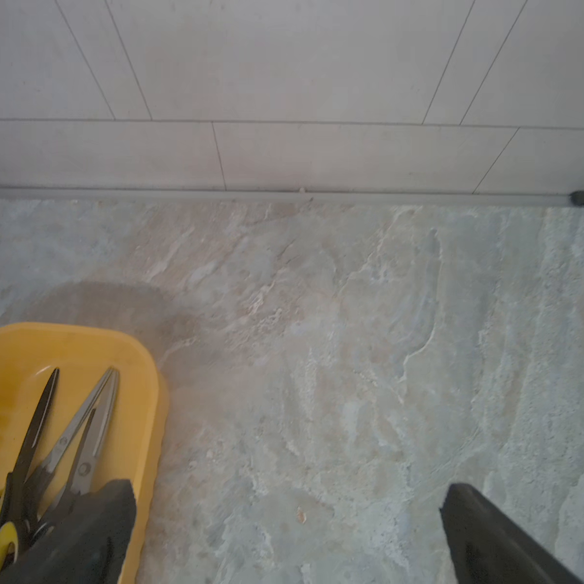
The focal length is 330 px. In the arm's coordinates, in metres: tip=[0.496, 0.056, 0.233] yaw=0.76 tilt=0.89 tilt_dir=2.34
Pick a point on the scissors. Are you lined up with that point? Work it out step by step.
Scissors: at (33, 487)
Spot straight below the gripper: (291, 479)
Error right in the image: about -0.223 m
Error up in the image: about -0.009 m
Image right, in the arm's axes = (cos(yaw), sin(yaw)) = (cos(0.76), sin(0.76)) = (0.725, 0.689)
Image up, in the arm's axes = (-sin(yaw), cos(yaw)) = (-0.689, 0.725)
Move = error right * image right + error up * image up = -0.223 * (0.725, 0.689) + (-0.009) * (-0.689, 0.725) = (-0.155, -0.160) m
Target = tip + move = (0.496, 0.056) + (-0.155, -0.160) = (0.341, -0.104) m
Distance to move = sqrt((-0.155)^2 + (-0.160)^2) = 0.223 m
Lined up (within 0.02 m)? 0.223 >= 0.02, so no
